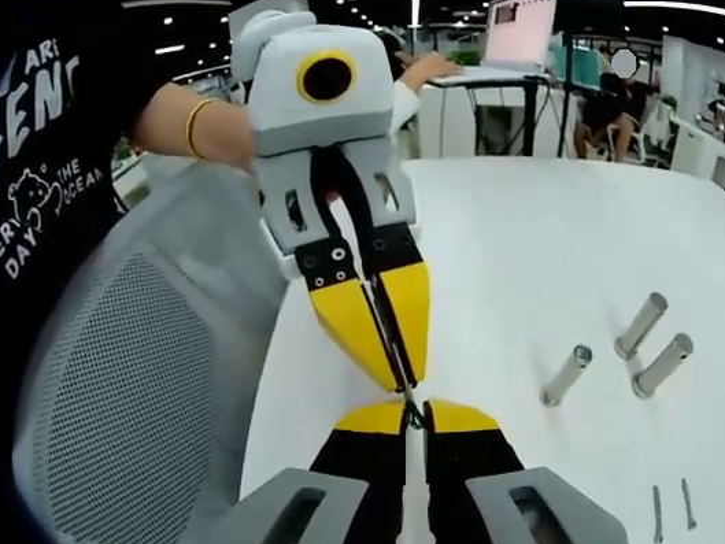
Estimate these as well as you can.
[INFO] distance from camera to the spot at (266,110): 0.115 m
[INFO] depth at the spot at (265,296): 0.329 m
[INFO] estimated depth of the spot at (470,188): 0.408 m
